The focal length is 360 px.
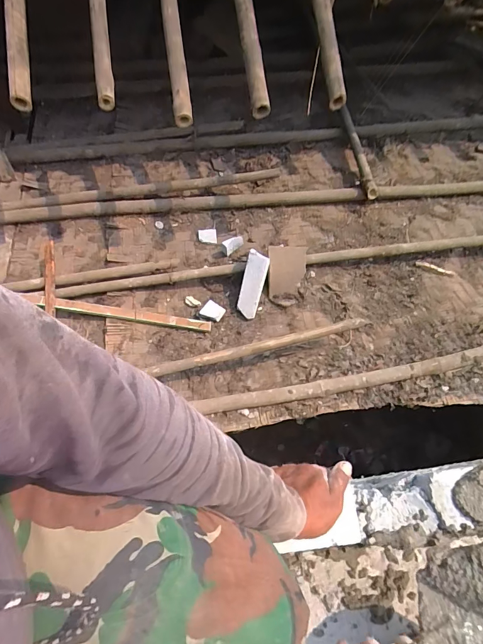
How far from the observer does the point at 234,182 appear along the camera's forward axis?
1.601 metres

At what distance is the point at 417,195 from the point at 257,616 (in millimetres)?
1798

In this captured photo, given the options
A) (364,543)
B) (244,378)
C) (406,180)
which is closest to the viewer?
(364,543)

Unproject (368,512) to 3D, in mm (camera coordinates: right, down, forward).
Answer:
(176, 263, 503)

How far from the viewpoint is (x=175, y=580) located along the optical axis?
0.960ft

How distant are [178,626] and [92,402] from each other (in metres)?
0.182

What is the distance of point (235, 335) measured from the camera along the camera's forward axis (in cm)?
142.3

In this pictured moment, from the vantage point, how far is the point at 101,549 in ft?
1.000

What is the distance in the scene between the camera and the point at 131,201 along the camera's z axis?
156.9cm

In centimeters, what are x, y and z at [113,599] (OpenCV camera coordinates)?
(-10.0, 21.7, 28.6)

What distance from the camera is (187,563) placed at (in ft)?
0.992

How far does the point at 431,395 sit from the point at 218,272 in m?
0.896

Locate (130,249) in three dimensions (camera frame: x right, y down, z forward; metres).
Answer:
(-0.462, -0.300, 1.518)

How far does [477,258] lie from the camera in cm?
158.9

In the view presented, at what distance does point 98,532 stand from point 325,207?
63.07 inches

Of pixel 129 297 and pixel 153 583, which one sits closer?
pixel 153 583

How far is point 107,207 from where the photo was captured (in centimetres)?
159.4

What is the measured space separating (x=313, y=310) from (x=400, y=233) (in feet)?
1.925

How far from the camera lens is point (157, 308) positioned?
1444mm

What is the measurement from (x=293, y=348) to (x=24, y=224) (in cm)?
125.5

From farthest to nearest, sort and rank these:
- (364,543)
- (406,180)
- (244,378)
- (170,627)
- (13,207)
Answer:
1. (406,180)
2. (13,207)
3. (244,378)
4. (364,543)
5. (170,627)

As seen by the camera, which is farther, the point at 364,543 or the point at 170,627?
the point at 364,543

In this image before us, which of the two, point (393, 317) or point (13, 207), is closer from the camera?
point (393, 317)
